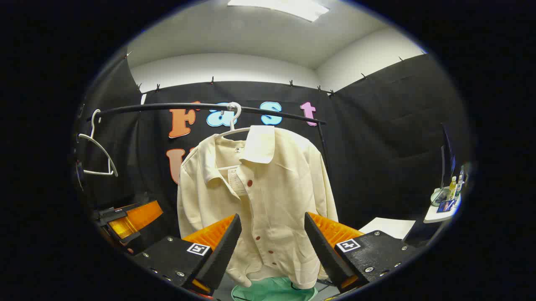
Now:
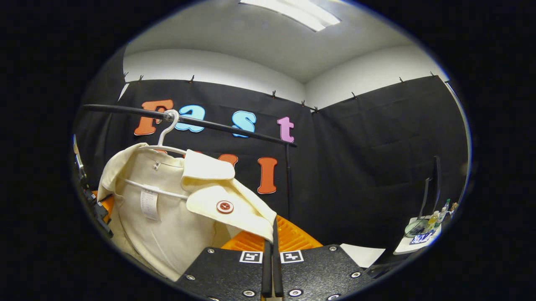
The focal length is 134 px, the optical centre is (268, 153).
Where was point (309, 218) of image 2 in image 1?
[343, 194]
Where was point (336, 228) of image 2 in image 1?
[369, 200]
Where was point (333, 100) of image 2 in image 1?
[345, 83]
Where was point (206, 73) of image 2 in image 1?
[223, 73]
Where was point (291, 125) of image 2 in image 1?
[313, 109]
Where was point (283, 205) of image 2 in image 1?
hidden
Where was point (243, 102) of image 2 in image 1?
[266, 94]
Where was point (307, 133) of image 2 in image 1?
[329, 115]
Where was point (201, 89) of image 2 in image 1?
[224, 88]
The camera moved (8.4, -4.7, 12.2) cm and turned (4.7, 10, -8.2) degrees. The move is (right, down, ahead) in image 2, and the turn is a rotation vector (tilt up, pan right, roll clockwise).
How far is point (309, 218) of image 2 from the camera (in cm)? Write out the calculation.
In image 1: (343, 194)
Lens distortion: too large to triangulate
Depth by eye ≈ 109.5 cm
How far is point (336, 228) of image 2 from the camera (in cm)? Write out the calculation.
In image 1: (369, 200)
Lens distortion: too large to triangulate
Depth by eye ≈ 92.7 cm
